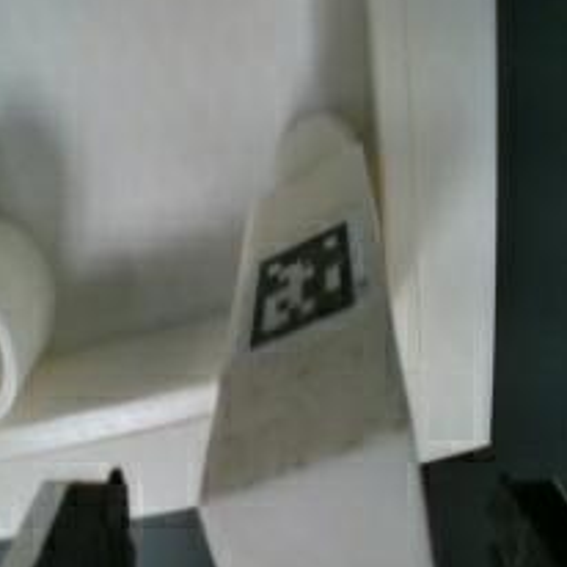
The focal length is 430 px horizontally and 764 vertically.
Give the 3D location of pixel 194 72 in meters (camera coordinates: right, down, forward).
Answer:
(-0.027, -0.036, 0.130)

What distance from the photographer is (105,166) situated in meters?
0.140

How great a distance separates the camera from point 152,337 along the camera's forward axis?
0.153 metres

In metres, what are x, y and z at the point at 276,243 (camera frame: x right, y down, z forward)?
(-0.002, -0.005, 0.101)

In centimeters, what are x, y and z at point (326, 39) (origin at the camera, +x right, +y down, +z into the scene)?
(1.2, -4.0, 12.6)

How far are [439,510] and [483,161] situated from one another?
96mm

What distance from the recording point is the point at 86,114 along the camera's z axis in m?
0.135

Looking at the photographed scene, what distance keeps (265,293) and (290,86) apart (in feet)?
0.175

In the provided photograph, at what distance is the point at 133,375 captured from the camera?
0.146 meters

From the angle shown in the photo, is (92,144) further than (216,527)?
Yes

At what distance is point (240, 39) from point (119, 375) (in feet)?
0.245

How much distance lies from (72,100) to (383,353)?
0.112 meters

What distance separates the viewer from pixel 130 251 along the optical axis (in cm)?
14.7

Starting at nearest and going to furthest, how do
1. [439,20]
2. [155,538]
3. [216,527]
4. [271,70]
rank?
[216,527], [439,20], [271,70], [155,538]

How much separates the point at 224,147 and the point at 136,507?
0.255 ft

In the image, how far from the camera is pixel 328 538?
0.064 meters

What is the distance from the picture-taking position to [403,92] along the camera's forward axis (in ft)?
0.347

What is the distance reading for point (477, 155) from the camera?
0.109 metres

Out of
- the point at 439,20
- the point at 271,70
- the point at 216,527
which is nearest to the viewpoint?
the point at 216,527

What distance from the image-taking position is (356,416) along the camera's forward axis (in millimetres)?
63

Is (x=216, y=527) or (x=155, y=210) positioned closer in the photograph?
(x=216, y=527)

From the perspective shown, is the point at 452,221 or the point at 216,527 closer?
the point at 216,527
